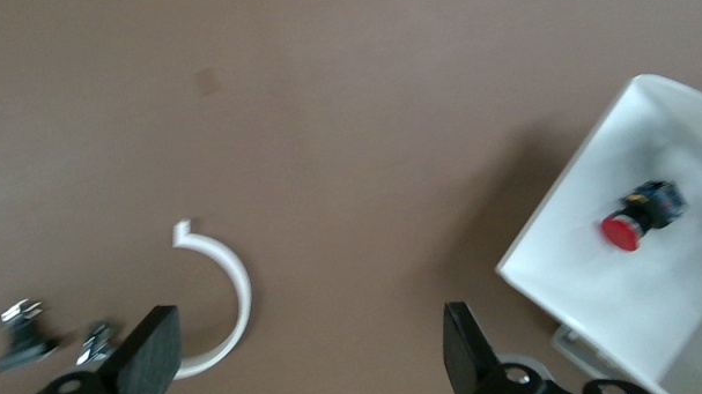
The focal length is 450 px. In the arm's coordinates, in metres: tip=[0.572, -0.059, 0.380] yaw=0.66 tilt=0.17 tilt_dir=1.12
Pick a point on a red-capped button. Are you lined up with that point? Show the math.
Red-capped button: at (620, 229)
Spot straight below the gripper: (285, 192)
Offset right in the image: about 0.347 m
Offset up in the image: about -0.035 m
Image right, in the arm's axes = (cos(yaw), sin(yaw)) = (cos(0.66), sin(0.66)) = (0.790, 0.613)
Image up, in the arm's axes = (-sin(yaw), cos(yaw)) = (-0.613, 0.790)
Move = offset right * image right + offset up * image up = 0.347 * (0.790, 0.613) + (-0.035) * (-0.613, 0.790) = (0.296, 0.185) m
New position = tip + move = (0.572, -0.059) + (0.296, 0.185) = (0.868, 0.126) m
Distance to move = sqrt(0.296^2 + 0.185^2) = 0.349 m
Lined up (within 0.02 m)? 0.349 >= 0.02, so no
